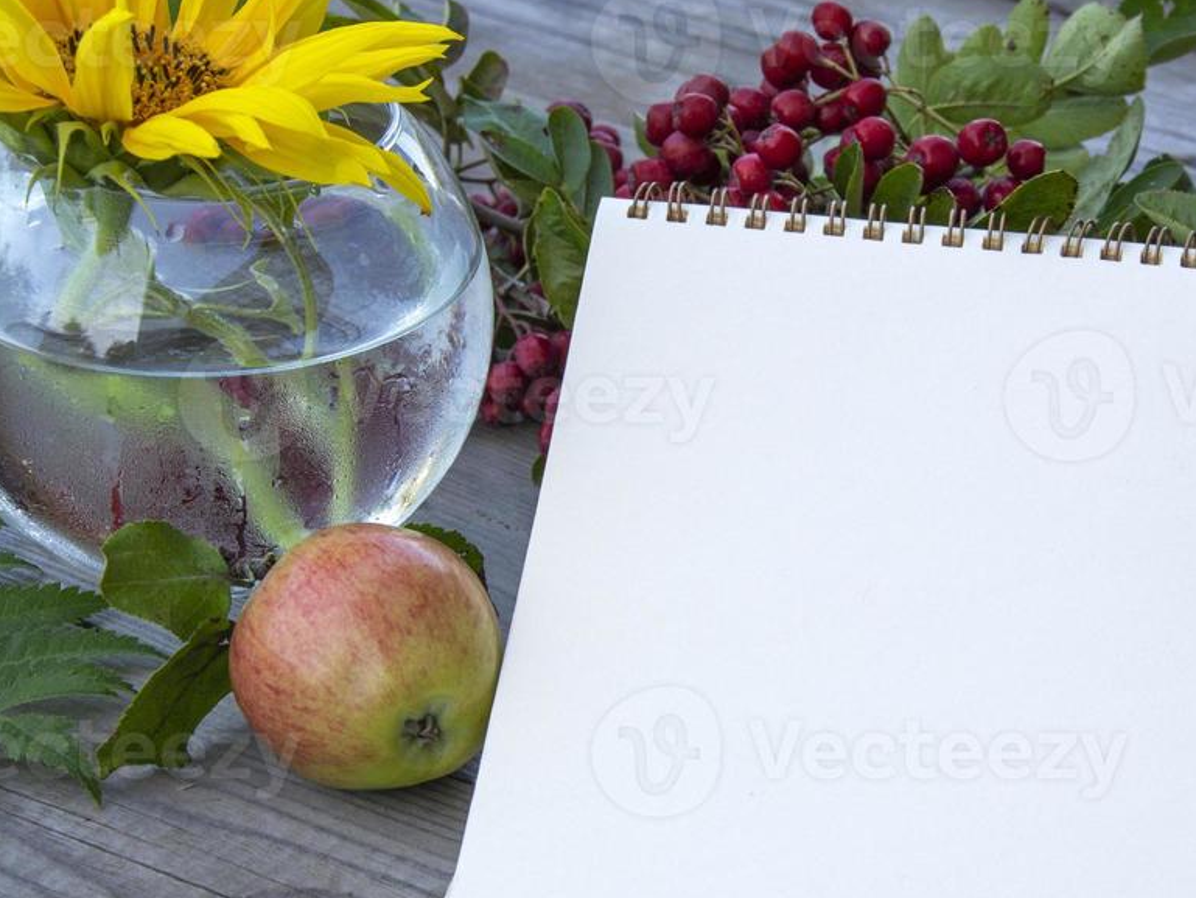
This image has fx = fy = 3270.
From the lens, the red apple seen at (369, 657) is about 26.7 inches away.
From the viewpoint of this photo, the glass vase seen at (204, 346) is 27.2 inches away.
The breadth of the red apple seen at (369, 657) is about 2.2 inches.
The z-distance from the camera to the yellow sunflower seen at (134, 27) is 26.7 inches.
